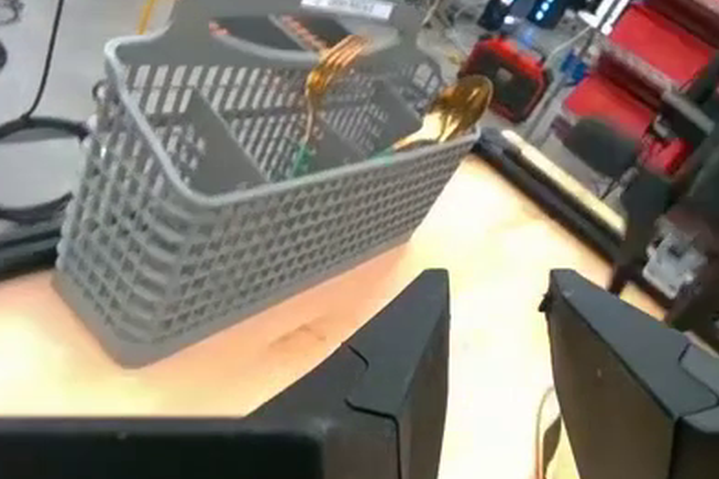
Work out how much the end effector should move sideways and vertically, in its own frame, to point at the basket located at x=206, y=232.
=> 0.135m left and 0.066m down
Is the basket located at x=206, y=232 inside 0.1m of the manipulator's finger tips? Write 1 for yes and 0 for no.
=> 0
